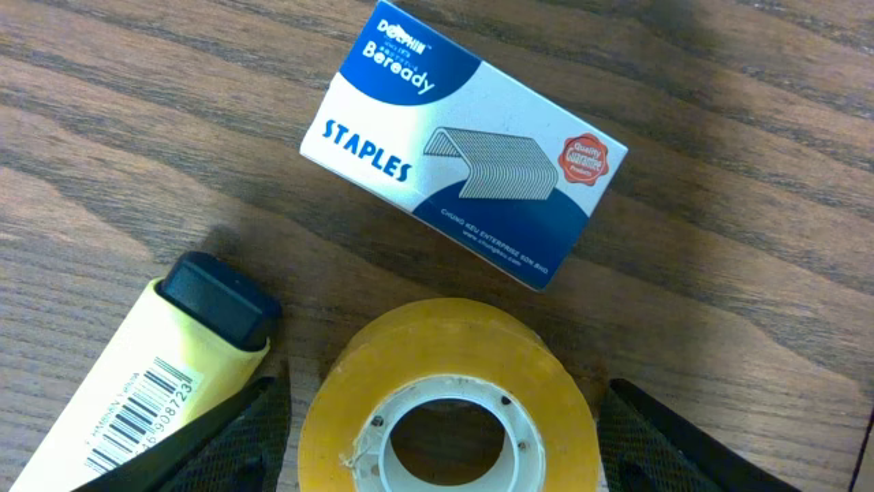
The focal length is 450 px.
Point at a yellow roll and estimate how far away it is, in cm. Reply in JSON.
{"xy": [444, 349], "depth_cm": 7.8}
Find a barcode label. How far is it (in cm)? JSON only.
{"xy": [141, 417], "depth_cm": 8.2}
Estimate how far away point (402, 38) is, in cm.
7.5
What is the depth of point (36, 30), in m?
0.089
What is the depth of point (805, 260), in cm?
9.7
